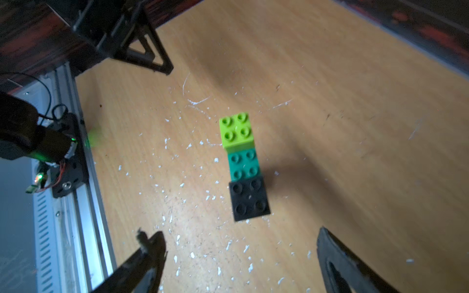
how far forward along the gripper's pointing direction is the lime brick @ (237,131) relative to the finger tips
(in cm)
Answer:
9.3 centimetres
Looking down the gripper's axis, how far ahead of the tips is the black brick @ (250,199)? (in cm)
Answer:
4.5 centimetres
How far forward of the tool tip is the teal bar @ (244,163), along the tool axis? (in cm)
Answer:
7.9 centimetres
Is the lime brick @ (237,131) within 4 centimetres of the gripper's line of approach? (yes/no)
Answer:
yes
